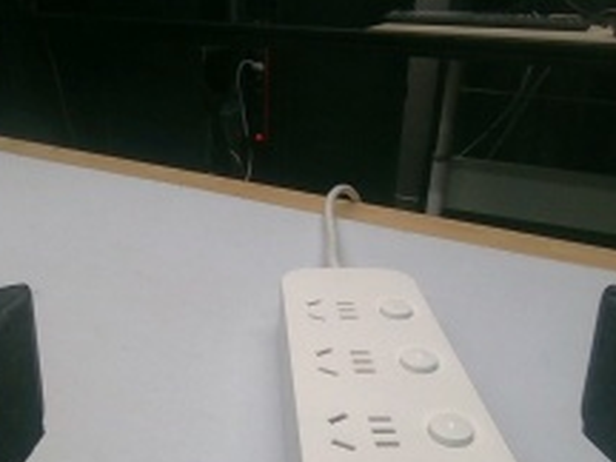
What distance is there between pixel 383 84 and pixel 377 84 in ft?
0.07

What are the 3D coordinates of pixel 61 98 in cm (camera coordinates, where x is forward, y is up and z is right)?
(167.3, 36.7, -68.3)

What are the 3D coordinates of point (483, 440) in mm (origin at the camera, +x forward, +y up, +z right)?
(212, -71, 58)

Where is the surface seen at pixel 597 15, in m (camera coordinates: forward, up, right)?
(1.586, 0.510, 0.681)

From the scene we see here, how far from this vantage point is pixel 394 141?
2.15 m

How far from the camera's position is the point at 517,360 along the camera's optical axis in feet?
1.04

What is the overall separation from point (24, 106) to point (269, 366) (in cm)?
148.4

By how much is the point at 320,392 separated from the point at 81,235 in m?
0.27

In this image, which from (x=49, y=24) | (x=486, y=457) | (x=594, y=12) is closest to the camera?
(x=486, y=457)

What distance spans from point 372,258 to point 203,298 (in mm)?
124

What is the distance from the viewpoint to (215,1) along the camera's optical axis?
5.882 feet

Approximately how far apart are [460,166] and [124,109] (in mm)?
983

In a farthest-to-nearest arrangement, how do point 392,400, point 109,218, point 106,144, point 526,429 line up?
1. point 106,144
2. point 109,218
3. point 526,429
4. point 392,400

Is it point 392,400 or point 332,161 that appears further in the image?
point 332,161

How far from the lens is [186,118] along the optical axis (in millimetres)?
1733

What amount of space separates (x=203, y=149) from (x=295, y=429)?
1.63 metres

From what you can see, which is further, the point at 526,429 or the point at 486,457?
the point at 526,429

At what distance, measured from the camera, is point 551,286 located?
39.8 centimetres

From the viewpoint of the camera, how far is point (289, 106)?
7.447ft

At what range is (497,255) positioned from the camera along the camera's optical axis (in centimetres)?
43.8

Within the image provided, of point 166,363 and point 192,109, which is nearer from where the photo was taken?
point 166,363

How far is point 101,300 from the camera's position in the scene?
0.34m

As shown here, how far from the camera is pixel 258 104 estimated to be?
228.8 centimetres
